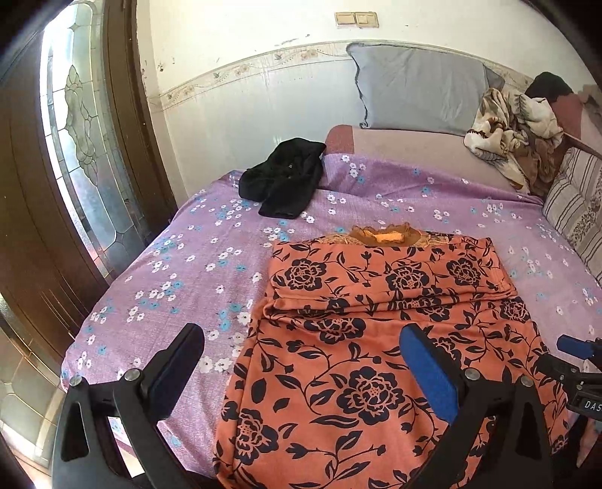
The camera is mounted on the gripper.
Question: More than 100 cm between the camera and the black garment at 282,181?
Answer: No.

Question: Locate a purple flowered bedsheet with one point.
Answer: 188,271

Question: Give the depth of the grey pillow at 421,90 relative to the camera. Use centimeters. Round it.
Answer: About 58 cm.

